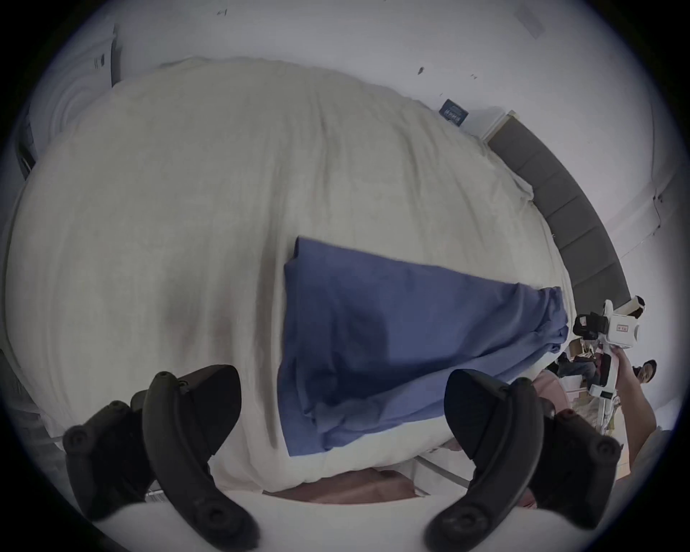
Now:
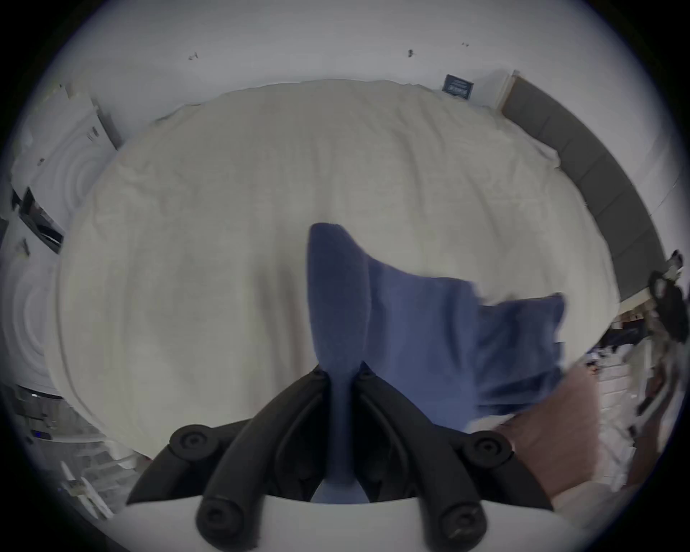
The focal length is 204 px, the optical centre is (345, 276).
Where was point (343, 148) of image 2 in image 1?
[349, 125]
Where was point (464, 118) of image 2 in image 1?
[455, 137]
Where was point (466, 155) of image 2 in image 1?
[455, 165]
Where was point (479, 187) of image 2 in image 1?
[466, 193]
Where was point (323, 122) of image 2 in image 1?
[331, 101]
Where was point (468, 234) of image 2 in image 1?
[456, 227]
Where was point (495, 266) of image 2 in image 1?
[479, 260]
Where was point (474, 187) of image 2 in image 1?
[461, 191]
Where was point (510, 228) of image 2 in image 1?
[489, 233]
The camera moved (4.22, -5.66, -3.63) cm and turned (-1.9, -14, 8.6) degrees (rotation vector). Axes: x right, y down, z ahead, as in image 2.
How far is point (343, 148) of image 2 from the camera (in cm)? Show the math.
Same point in image 1: (349, 125)
Lens distortion: too large to triangulate
Depth ≈ 33.1 cm
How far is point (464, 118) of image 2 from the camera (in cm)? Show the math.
Same point in image 1: (455, 137)
Lens distortion: too large to triangulate
Depth ≈ 49.3 cm
